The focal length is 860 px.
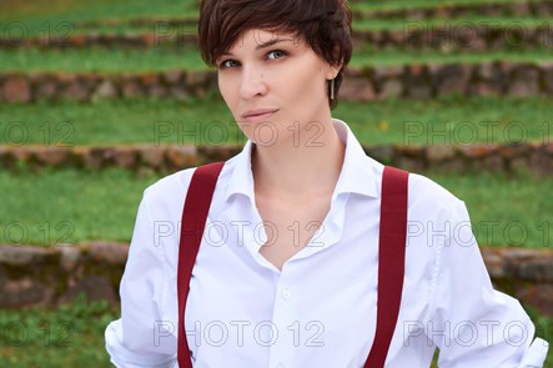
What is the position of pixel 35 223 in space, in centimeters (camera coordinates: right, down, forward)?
(-158, 26, 563)

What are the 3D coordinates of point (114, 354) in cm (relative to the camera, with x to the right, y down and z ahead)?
(-34, 36, 179)

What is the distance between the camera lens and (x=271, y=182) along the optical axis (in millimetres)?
1792

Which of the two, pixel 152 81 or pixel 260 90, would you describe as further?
pixel 152 81

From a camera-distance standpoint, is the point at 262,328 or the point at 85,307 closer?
the point at 262,328

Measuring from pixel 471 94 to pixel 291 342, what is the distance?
7636 mm

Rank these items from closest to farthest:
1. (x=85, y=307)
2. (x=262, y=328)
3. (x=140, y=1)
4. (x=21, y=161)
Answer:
(x=262, y=328)
(x=85, y=307)
(x=21, y=161)
(x=140, y=1)

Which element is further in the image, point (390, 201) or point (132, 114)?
point (132, 114)

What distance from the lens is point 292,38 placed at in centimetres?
161

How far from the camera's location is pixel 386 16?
11.3 metres

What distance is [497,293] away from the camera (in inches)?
65.5

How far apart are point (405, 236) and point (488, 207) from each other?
14.6 feet

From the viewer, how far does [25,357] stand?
443 cm

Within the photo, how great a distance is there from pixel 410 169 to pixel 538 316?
2.44 meters

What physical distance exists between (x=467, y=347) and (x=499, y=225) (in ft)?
13.1

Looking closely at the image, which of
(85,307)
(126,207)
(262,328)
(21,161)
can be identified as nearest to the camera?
(262,328)

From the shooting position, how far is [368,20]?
36.9 ft

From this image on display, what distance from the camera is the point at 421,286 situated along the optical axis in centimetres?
162

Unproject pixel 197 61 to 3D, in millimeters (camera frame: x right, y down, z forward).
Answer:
(-910, -1415, 9881)

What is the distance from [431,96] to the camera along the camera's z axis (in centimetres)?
885

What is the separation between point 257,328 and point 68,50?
979 cm

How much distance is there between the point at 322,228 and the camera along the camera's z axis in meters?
1.62

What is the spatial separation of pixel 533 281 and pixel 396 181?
3440 millimetres
